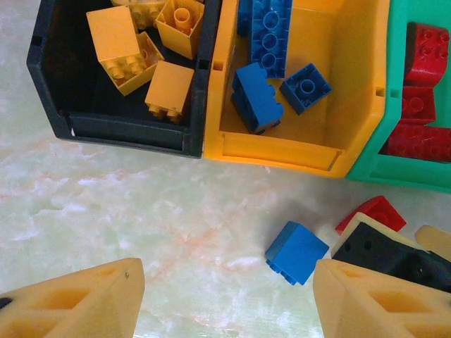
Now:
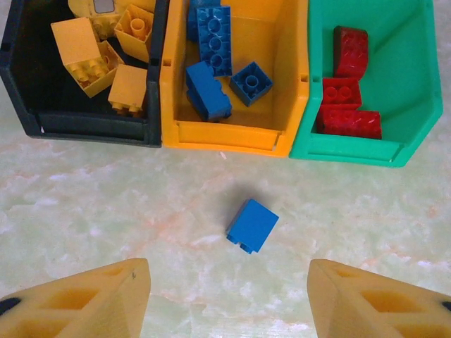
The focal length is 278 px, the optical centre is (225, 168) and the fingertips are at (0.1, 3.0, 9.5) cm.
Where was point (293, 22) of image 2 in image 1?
[368, 21]
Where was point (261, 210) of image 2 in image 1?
[310, 238]
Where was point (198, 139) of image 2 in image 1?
[243, 153]
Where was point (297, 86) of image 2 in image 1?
[370, 101]
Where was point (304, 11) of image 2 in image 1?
[385, 7]
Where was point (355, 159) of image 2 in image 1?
[419, 185]
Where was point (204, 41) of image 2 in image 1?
[257, 37]
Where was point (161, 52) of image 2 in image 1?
[211, 53]
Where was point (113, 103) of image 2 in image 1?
[150, 105]
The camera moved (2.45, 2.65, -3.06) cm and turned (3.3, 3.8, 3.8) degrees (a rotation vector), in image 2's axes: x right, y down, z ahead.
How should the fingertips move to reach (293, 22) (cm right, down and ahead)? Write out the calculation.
In image 1: (368, 21)
Lens distortion: small
With the camera's turn undone = (368, 21) rotated by (-3.3, -3.8, -3.8) degrees = (333, 37)
Disparity in x = 333 − 293 = 40 px
Pixels from centre = 333 − 225 = 108 px
Depth = (focal length × move right − pixels from centre × move ahead) / disparity = (278 × 2.45 − 108 × (-3.06)) / 40 = (681.1 − (-330.48)) / 40 = 1011.58 / 40 = 25.3 cm
Right of the camera ≈ 6.2 cm
Down from the camera ≈ -13.5 cm
From the fingertips = (right, down, depth) − fingertips = (6.2, -13.5, 25.3) − (0.1, 3.0, 9.5) = (6.1, -16.5, 15.8) cm
Is that point where the fingertips would close? no
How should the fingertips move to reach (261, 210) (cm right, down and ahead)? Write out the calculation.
In image 1: (310, 238)
Lens distortion: small
With the camera's turn undone = (310, 238) rotated by (-3.3, -3.8, -3.8) degrees = (296, 249)
Disparity in y = 249 − 210 = 39 px
Pixels from centre = 249 − 168 = 81 px
Depth = (focal length × move down − pixels from centre × move ahead) / disparity = (278 × 2.65 − 81 × (-3.06)) / 39 = (736.7 − (-247.86)) / 39 = 984.56 / 39 = 25.2 cm
Right of the camera = (x − centre x) × depth / focal length = (261 − 225) × 25.2 / 278 = 3.3 cm
Down from the camera = (y − centre y) × depth / focal length = (210 − 168) × 25.2 / 278 = 3.8 cm
From the fingertips = (right, down, depth) − fingertips = (3.3, 3.8, 25.2) − (0.1, 3.0, 9.5) = (3.2, 0.8, 15.7) cm
Is that point where the fingertips would close? no
